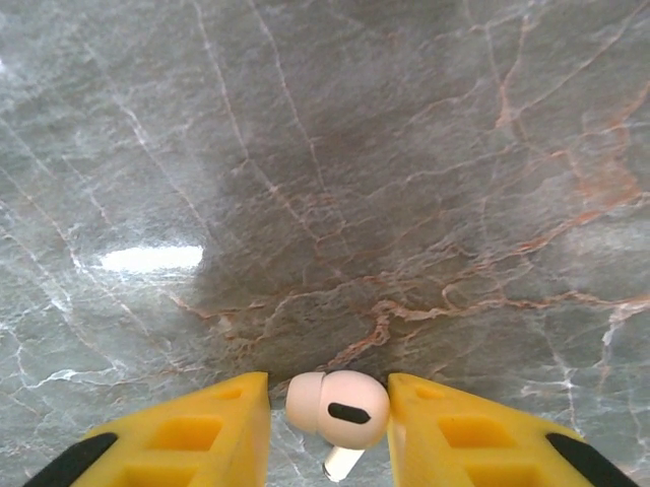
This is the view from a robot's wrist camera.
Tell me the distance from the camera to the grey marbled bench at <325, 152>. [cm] ~6.7 cm
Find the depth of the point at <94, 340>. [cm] ~8.7 cm
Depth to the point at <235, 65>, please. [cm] ~6.2 cm
